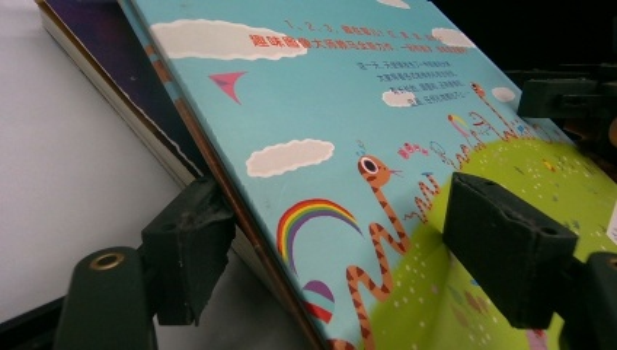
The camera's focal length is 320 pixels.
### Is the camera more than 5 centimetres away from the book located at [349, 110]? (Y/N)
Y

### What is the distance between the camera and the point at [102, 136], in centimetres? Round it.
13 centimetres

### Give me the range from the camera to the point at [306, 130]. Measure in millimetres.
96 millimetres

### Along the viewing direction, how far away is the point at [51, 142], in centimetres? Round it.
11 centimetres

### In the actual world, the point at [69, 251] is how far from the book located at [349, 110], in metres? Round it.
0.10 metres

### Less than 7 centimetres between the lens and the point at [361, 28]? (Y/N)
N

